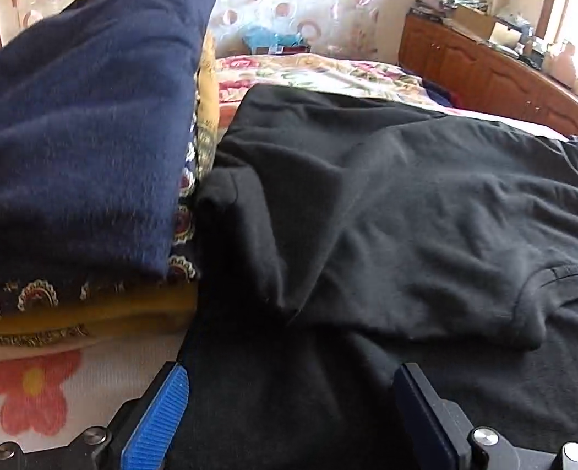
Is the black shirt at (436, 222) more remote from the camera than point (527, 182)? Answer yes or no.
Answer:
No
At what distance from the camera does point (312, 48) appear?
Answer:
181.5 cm
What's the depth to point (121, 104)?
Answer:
10.1 cm
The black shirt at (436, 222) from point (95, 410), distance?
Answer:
18.5 cm
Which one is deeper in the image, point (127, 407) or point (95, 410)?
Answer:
Point (95, 410)
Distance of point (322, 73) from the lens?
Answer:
114.1 cm
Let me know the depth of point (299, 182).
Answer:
15.6 cm
